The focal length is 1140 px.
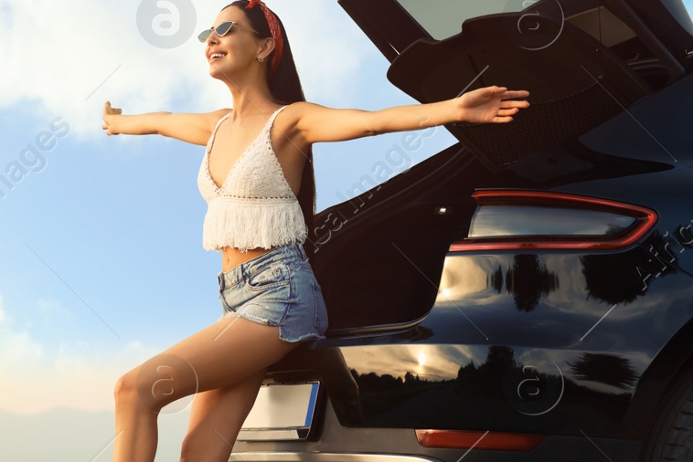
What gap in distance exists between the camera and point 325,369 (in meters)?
3.05

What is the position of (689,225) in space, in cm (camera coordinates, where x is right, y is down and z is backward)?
(89, -1, -295)

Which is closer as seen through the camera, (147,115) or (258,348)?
(258,348)

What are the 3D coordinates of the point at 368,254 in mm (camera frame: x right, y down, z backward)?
(75, 77, -3821)

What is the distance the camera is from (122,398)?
3350mm

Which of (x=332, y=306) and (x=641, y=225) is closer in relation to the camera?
(x=641, y=225)

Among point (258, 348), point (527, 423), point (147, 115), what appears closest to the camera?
point (527, 423)

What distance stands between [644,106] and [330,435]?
1.25 metres

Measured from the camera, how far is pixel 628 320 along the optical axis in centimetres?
283

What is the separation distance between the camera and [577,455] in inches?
110

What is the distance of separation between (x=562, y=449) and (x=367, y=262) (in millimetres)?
1200

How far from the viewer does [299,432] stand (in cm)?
313

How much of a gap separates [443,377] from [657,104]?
3.36ft

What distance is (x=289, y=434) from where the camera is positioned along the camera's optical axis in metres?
3.18

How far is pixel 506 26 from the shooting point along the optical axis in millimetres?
3171

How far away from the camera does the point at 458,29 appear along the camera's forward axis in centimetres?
334

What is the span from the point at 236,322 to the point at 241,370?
5.4 inches

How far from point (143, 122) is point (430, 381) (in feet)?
5.45

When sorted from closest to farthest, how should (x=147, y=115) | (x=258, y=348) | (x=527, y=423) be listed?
(x=527, y=423), (x=258, y=348), (x=147, y=115)

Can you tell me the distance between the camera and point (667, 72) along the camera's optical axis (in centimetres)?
320

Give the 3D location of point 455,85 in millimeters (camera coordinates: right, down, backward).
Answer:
(333, -445, -3471)

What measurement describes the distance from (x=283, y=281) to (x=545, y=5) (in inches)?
42.6

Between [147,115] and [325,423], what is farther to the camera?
[147,115]
